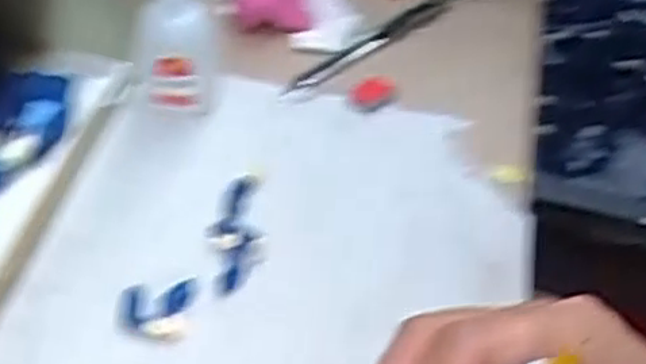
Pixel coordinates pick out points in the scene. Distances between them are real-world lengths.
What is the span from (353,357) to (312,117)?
0.15 meters

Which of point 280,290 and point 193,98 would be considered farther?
point 193,98

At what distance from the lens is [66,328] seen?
0.37 m

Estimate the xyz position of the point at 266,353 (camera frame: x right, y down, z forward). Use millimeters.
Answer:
(-24, 73, 370)

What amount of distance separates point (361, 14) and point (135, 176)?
183mm

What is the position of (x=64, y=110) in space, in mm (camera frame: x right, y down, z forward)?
(-128, -36, 425)

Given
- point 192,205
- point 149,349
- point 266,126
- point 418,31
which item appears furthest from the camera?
point 418,31

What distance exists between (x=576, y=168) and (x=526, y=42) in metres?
0.30

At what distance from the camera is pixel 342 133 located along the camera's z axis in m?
0.46

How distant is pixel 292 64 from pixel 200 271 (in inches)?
6.71

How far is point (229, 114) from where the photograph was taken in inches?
18.50

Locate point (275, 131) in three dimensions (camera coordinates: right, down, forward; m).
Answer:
(-0.025, -0.026, 0.462)

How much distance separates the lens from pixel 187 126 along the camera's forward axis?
1.510 feet

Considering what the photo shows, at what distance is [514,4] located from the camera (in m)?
0.56

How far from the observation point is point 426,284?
0.41 metres

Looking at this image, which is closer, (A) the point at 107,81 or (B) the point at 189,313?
(B) the point at 189,313

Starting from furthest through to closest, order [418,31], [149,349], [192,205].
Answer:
[418,31] → [192,205] → [149,349]

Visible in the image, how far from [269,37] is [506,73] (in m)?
0.14

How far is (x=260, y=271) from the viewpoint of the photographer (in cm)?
40.1

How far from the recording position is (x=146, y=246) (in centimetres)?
40.0

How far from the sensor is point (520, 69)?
0.51 m

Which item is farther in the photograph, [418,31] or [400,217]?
[418,31]
